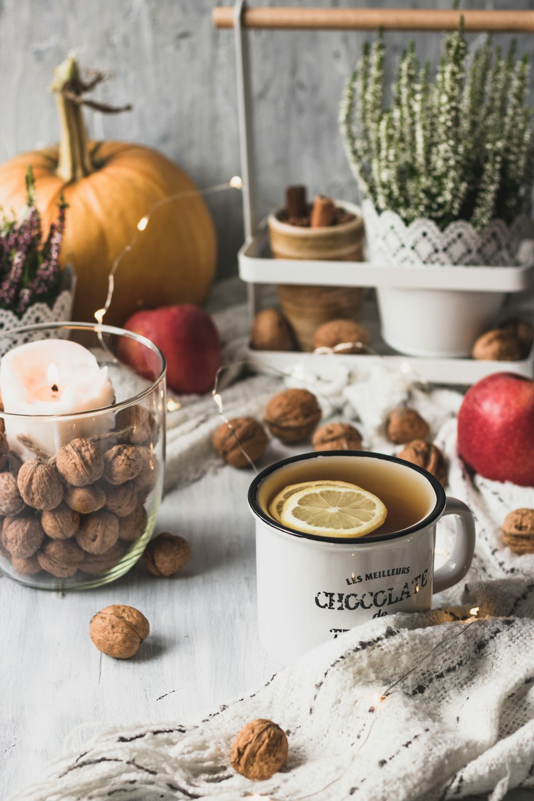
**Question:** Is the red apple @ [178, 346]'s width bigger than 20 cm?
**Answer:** Nope.

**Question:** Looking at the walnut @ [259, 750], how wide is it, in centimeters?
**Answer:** About 2.8 cm across.

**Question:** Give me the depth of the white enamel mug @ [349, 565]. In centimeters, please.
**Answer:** 64.4 cm, roughly.

